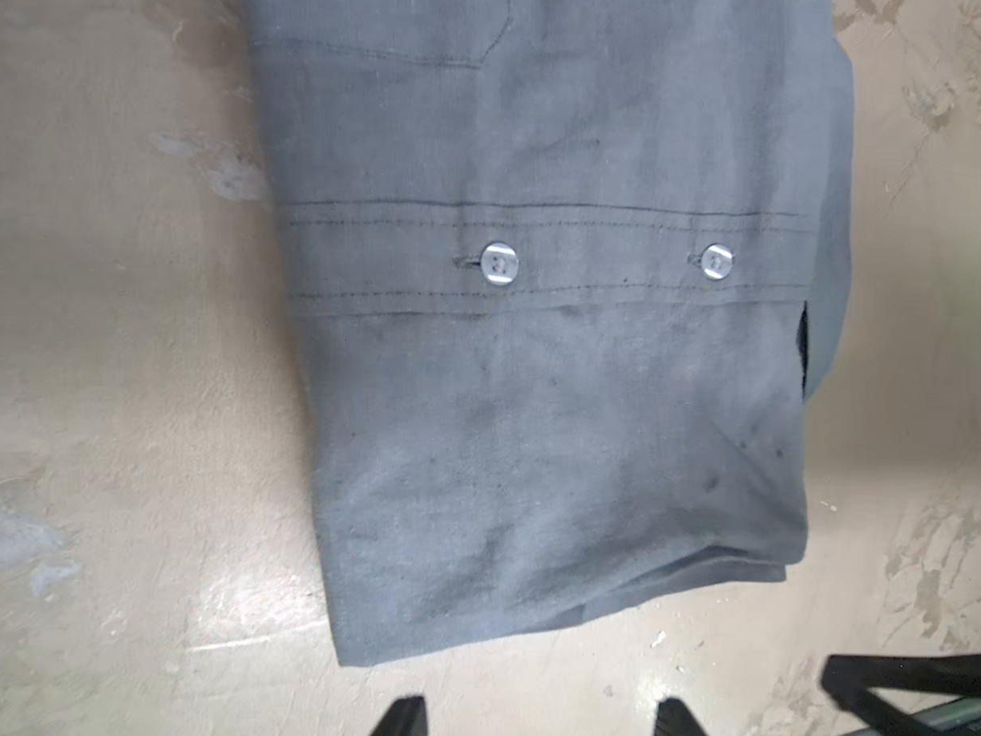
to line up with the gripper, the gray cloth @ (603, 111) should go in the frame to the left.
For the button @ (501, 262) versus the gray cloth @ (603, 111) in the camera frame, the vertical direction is down.
